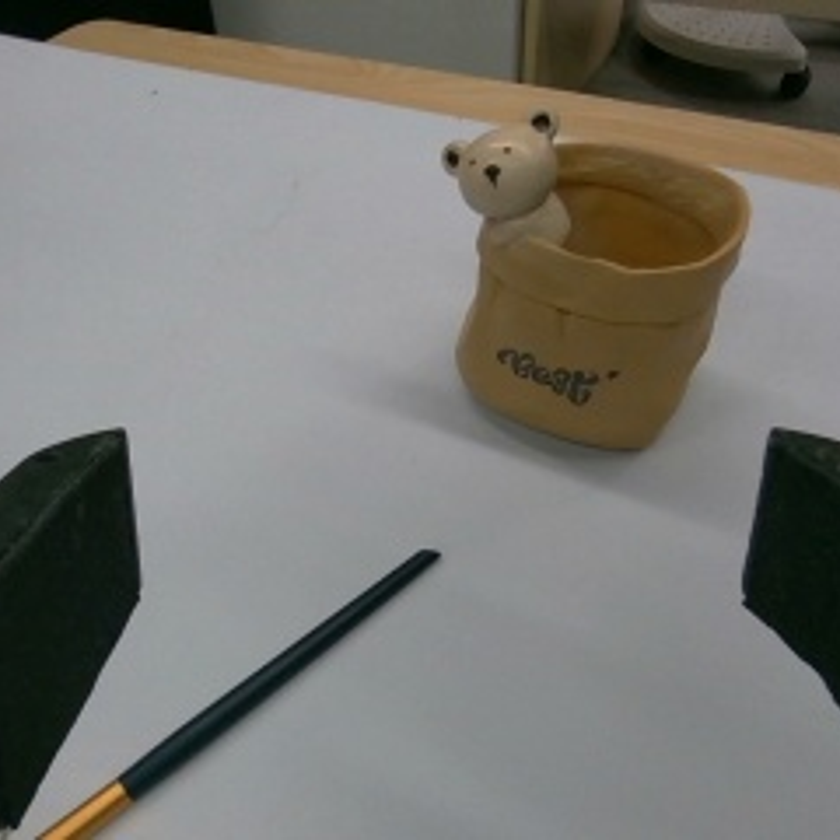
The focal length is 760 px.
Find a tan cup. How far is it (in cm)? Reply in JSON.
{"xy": [582, 341], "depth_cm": 22.5}
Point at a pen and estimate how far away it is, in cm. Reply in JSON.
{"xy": [257, 687], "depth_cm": 20.9}
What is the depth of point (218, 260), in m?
0.356
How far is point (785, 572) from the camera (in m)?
0.092
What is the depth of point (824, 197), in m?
0.349
